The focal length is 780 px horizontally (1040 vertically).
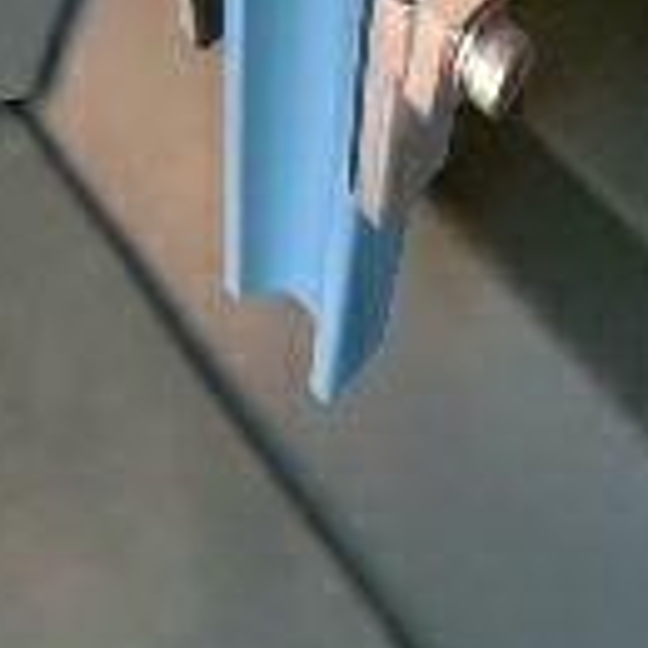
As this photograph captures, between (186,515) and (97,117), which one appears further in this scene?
(97,117)

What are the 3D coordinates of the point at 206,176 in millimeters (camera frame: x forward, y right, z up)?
(340, -52, 49)

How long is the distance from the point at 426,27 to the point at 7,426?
288 millimetres

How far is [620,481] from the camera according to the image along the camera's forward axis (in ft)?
0.89

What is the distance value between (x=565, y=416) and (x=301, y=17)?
174 millimetres

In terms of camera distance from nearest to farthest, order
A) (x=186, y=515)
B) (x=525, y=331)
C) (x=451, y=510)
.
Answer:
1. (x=525, y=331)
2. (x=451, y=510)
3. (x=186, y=515)

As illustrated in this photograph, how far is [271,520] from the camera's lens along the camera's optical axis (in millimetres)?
326

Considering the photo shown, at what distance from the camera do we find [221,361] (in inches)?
13.72

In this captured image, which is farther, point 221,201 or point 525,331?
point 221,201

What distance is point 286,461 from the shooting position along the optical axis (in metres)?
0.34

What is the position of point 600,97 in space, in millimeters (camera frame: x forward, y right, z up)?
(251, 88, 55)

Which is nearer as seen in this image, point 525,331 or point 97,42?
point 525,331

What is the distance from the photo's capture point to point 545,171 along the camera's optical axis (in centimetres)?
25.6

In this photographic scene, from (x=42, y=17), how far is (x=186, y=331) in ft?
0.45

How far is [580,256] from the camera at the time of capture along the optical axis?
246mm

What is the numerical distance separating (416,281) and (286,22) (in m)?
0.16

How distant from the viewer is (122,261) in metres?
0.36

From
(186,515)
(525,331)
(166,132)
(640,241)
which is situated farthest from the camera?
(166,132)

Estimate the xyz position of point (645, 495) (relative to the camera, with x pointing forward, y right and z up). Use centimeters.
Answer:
(26.8, 10.6, -4.2)

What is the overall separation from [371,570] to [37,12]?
0.25m

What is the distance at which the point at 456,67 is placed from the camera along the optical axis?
103 mm

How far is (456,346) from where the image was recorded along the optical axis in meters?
0.29

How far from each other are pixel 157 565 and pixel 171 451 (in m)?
0.04
